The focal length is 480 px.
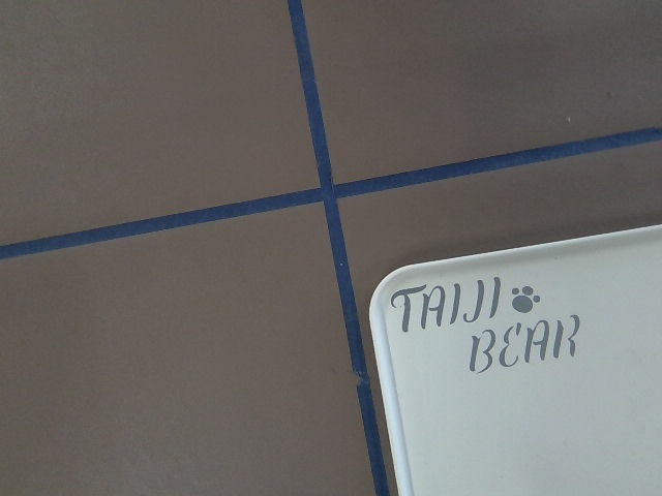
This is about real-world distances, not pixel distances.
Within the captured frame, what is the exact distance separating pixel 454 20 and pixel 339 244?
178 millimetres

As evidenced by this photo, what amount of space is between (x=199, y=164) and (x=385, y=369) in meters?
0.199

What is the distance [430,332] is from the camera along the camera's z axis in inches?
13.60

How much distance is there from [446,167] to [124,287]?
0.822 ft

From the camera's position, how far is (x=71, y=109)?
1.154ft

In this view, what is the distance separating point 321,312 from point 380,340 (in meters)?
0.047

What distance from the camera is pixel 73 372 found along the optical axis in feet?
1.179

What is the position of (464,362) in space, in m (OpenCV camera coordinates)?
(0.096, 0.080, 0.345)

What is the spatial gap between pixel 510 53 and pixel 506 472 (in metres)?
0.300

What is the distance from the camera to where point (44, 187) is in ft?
1.164

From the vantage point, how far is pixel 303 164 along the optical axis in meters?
0.347

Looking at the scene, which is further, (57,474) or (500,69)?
(57,474)

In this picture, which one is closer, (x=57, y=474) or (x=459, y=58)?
(x=459, y=58)

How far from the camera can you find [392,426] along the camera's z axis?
34.0 cm

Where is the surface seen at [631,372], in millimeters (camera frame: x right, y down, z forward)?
(214, 87, 342)

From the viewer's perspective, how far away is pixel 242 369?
0.355 metres

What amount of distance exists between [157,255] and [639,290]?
34.7 centimetres

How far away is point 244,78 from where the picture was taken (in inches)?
13.63

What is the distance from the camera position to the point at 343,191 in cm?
34.7

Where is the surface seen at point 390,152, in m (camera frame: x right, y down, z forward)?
(0.042, -0.070, 0.345)
